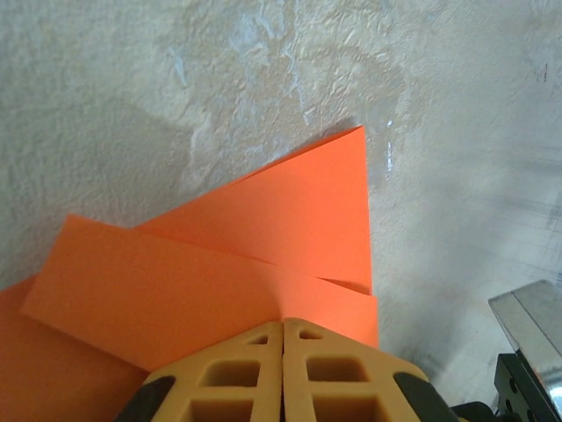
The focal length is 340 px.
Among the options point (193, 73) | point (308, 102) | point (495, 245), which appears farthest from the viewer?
point (495, 245)

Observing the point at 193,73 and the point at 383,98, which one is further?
the point at 383,98

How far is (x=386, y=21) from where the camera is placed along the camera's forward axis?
9.5cm

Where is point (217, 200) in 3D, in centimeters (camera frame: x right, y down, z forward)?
(-1.3, -0.2, 7.1)

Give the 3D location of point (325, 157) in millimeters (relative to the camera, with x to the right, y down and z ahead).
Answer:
(12, -13, 89)

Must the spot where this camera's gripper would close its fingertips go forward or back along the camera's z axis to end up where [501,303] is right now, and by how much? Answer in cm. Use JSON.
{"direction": "forward", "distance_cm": 3.8}

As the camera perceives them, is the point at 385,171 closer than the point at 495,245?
Yes

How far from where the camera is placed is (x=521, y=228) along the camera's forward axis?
272mm

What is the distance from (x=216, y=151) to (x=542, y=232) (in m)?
0.396

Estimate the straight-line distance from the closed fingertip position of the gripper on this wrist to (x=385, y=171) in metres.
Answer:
0.061

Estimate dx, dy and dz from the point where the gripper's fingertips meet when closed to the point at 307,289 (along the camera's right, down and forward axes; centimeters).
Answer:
(0.8, -1.1, 0.4)

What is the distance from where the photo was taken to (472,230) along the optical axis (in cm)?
19.0

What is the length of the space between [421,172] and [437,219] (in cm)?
3.3

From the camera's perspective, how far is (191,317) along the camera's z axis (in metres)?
0.072

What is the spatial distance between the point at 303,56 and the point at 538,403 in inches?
7.03

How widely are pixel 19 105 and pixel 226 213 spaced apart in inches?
1.57

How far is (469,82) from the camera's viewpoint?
0.141 meters

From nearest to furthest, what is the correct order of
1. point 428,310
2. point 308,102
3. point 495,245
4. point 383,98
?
point 308,102
point 383,98
point 428,310
point 495,245

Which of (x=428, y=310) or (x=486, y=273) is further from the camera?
(x=486, y=273)

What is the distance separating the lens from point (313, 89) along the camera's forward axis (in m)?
0.082

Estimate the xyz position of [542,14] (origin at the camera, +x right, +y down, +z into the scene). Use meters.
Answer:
(0.143, -0.105, 0.183)

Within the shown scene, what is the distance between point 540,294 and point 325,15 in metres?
0.125

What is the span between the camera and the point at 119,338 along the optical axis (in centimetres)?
6.2

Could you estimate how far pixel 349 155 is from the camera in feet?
0.312

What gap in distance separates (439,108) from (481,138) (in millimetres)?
54

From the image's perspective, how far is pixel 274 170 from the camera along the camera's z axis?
7.9 centimetres

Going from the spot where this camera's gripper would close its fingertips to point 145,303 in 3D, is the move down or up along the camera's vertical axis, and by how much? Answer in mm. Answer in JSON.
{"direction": "up", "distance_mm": 16}
